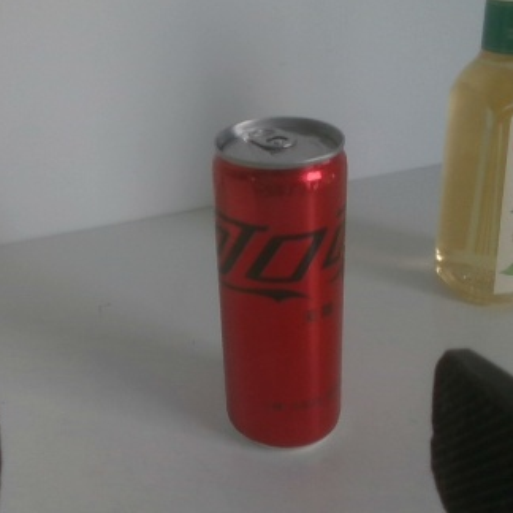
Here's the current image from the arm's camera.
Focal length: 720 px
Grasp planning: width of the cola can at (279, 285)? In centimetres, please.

Something like 5 centimetres.

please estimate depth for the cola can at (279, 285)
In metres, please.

Roughly 0.30 metres.

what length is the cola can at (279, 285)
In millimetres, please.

Probably 158 millimetres.

